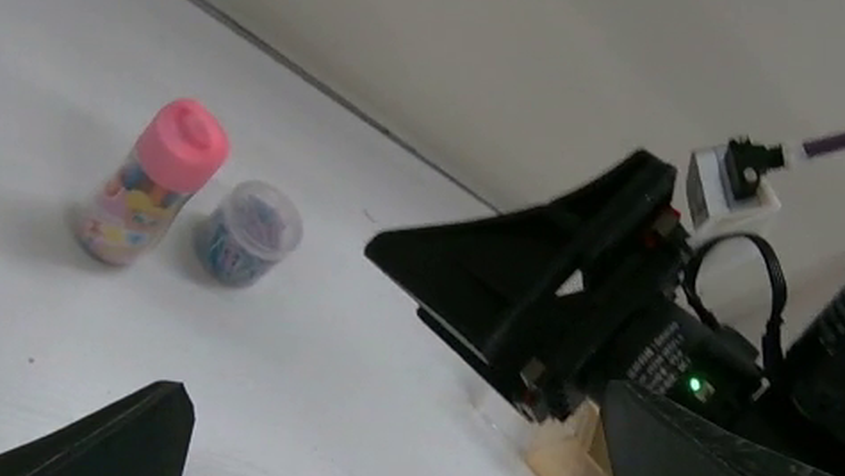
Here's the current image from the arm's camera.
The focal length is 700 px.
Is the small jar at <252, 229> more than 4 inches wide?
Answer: No.
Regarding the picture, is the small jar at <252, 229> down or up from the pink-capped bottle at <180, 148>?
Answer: down
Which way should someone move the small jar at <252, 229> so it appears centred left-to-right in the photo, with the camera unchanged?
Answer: right
